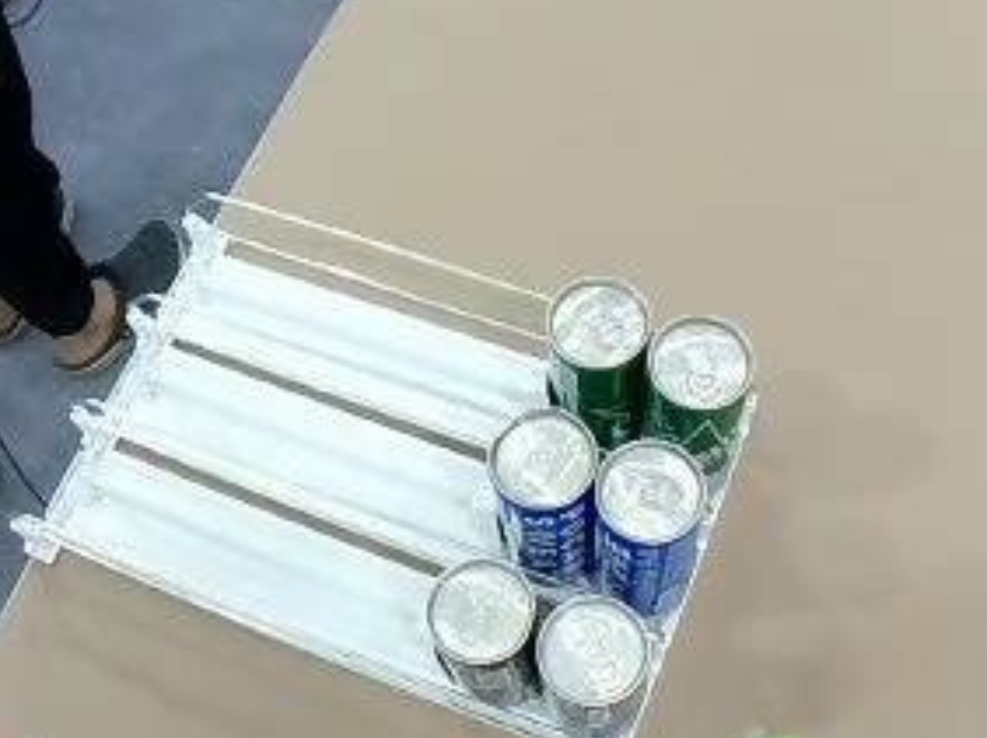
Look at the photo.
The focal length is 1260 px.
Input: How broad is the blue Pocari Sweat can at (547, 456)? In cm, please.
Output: I'd put it at 4.4 cm.
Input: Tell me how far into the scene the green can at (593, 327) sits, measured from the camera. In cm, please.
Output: The depth is 61.3 cm.
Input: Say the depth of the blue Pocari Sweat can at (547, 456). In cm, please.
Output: Depth: 58.5 cm.
